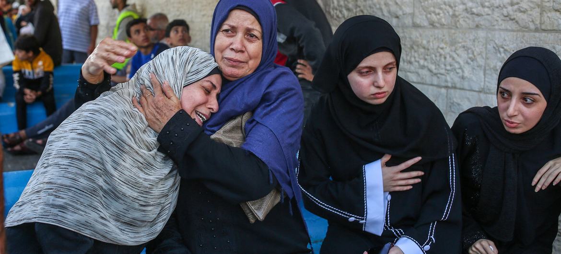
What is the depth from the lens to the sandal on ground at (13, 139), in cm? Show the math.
Opposite edges: (2, 142), (25, 136)
Actual size across the view ≈ 29.0 cm
Size in pixels = √((25 − 2)² + (142 − 136)²) = 24 px
Focal length ≈ 530 px
Depth = focal length × actual size / size in pixels = 530 × 29.0 / 24 = 640.4 cm
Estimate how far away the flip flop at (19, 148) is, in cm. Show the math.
Opposite edges: (6, 149), (36, 146)
Actual size across the view ≈ 37.1 cm
Size in pixels = √((36 − 6)² + (149 − 146)²) = 30 px
Depth = focal length × actual size / size in pixels = 530 × 37.1 / 30 = 655.4 cm
